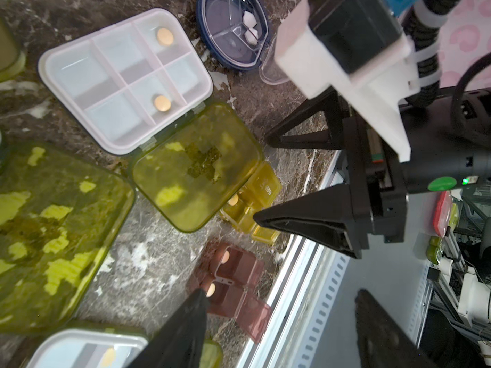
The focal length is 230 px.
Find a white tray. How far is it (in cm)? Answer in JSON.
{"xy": [106, 73], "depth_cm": 14.9}
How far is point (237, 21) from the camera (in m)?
0.22
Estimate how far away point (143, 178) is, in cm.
18.0
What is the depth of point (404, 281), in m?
0.53
